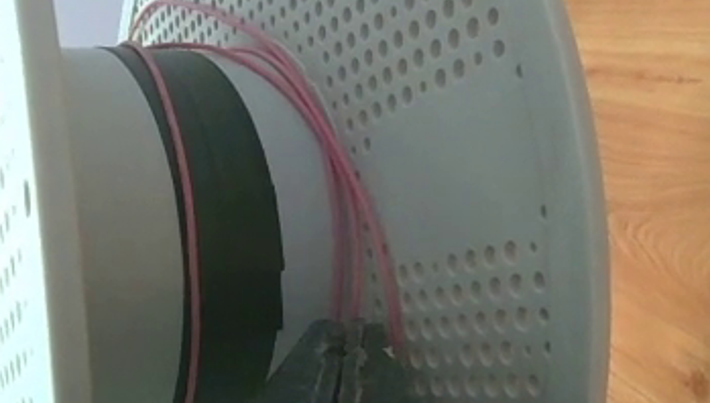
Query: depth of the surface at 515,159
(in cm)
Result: approx. 12.4 cm
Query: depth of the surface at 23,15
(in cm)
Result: approx. 10.0 cm
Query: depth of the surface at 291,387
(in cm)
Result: approx. 10.7 cm
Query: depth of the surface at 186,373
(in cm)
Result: approx. 15.0 cm
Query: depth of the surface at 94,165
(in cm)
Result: approx. 14.7 cm
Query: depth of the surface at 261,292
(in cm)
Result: approx. 15.5 cm
